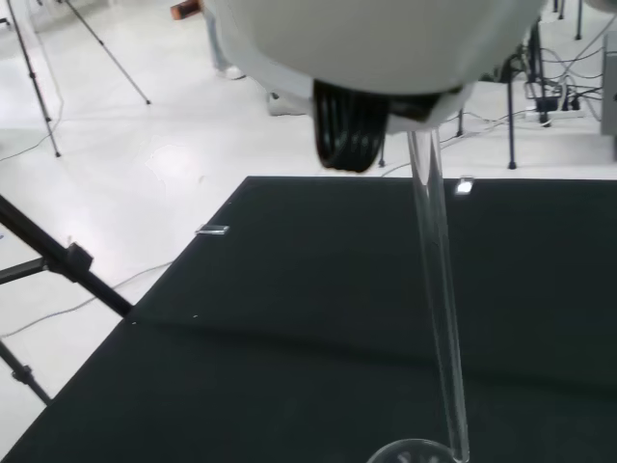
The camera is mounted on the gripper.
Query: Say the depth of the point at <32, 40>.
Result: Around 505.2 cm.
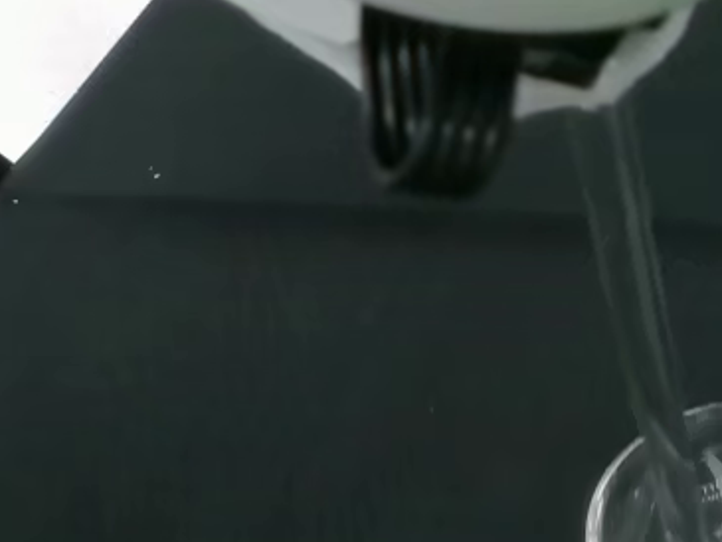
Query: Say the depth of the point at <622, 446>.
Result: Around 38.4 cm.
